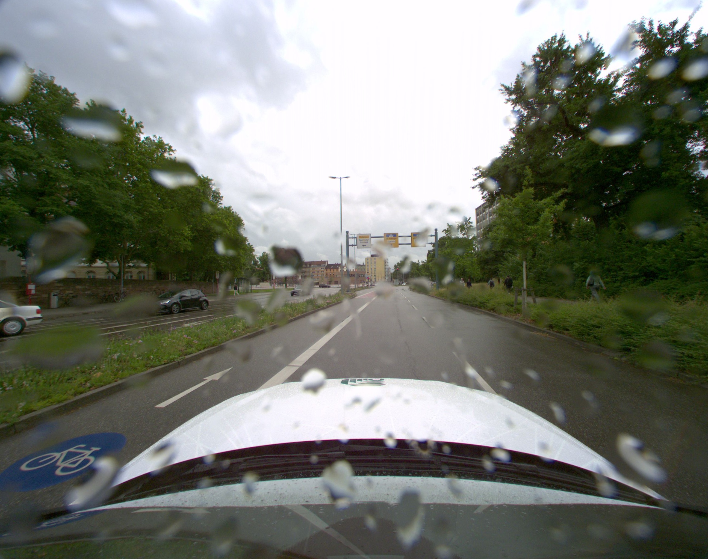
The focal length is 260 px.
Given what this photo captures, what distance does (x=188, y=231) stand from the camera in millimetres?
26136

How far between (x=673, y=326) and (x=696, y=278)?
409 inches

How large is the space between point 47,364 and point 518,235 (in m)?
13.3

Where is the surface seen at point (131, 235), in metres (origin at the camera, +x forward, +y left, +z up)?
(23.72, 20.39, 3.75)

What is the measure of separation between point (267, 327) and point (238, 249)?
3866 centimetres

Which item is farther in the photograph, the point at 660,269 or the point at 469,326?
the point at 660,269

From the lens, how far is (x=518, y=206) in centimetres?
1063

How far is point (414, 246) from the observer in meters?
31.7

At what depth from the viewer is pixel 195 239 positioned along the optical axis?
3235 cm

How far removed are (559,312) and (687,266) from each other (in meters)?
8.55

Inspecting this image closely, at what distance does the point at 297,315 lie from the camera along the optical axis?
35.5 feet

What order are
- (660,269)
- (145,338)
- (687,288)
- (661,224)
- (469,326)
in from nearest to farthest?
(145,338) → (469,326) → (687,288) → (660,269) → (661,224)

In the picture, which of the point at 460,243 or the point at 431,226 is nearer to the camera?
the point at 431,226

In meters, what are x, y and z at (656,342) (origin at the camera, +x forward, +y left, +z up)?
(4.53, -5.09, -1.10)

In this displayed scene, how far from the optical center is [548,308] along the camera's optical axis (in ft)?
26.4

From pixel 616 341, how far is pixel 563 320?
6.17 feet

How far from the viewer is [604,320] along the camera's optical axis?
556cm

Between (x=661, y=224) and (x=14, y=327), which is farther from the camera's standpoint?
(x=661, y=224)

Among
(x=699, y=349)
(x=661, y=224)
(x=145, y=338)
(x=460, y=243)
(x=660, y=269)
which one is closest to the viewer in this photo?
(x=699, y=349)

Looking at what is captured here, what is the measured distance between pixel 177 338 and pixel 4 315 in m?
8.75

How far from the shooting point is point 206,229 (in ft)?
102

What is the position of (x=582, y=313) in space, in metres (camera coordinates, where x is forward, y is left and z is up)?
(6.33, -5.34, -0.83)

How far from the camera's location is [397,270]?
79.4 m
